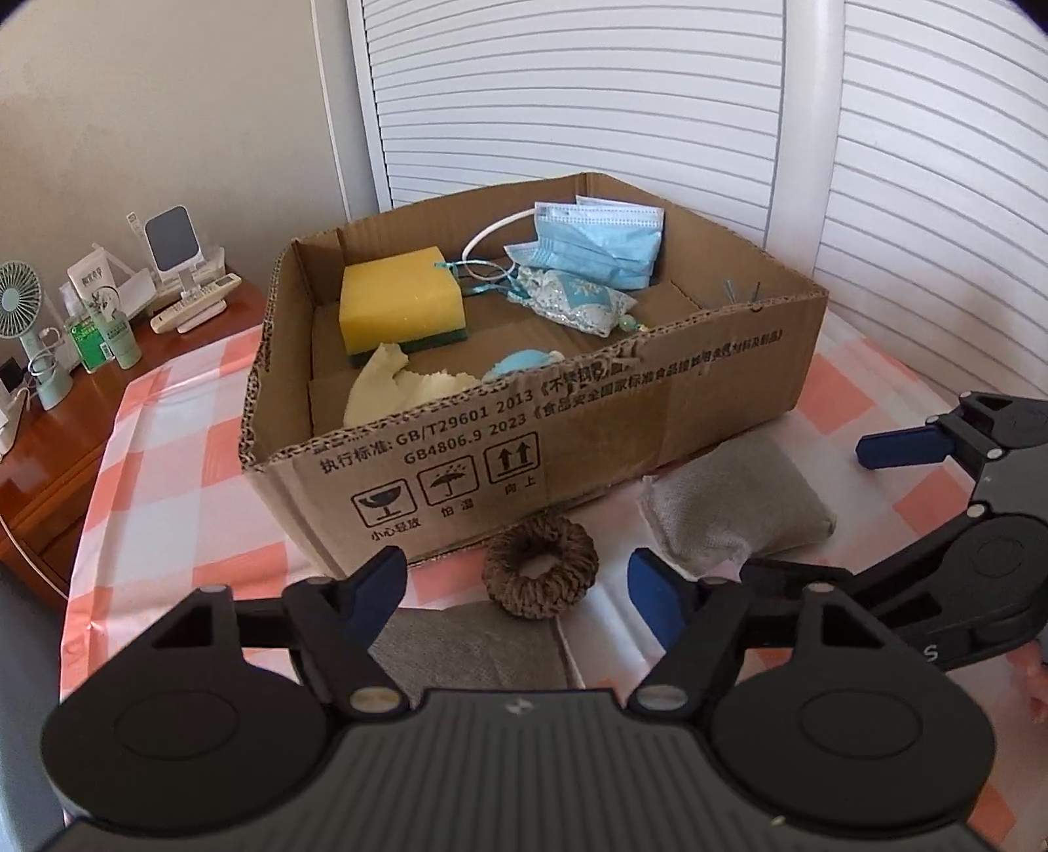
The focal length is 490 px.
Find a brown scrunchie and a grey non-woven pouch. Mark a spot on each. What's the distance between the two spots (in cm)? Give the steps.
Brown scrunchie: pixel (543, 596), depth: about 15.8 cm
Grey non-woven pouch: pixel (737, 504), depth: about 18.1 cm
Difference across the image: about 8.3 cm
Depth difference = 18.1 - 15.8 = 2.3 cm
Total distance = sqrt(difference across the image^2 + depth difference^2) = sqrt(8.3^2 + 2.3^2) = 8.6 cm
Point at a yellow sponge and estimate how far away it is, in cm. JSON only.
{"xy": [401, 300], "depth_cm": 25.6}
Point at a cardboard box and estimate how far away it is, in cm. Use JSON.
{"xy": [427, 480], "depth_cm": 16.3}
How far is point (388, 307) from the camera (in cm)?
25.3
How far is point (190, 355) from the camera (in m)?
0.340
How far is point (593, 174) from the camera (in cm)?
35.1
